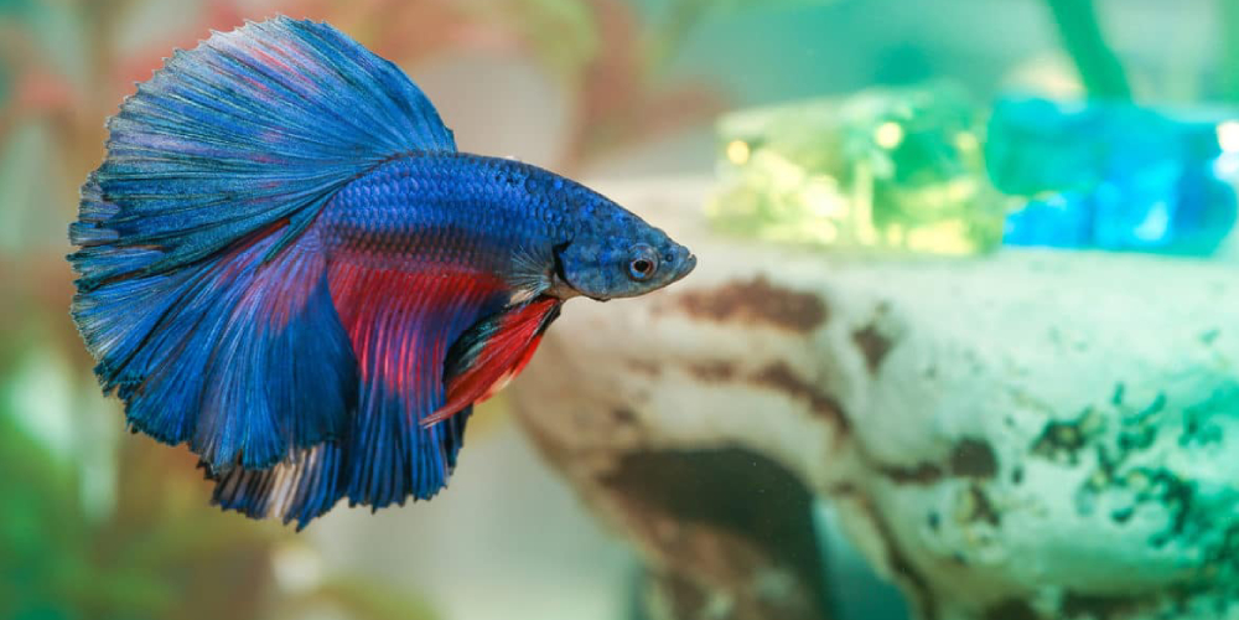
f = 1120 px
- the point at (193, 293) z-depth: 4.5 inches.
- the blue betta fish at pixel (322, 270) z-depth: 4.5 inches.
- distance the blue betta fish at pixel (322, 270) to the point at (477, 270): 0.6 inches.
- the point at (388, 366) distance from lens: 4.6 inches.
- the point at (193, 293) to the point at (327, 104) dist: 0.9 inches.
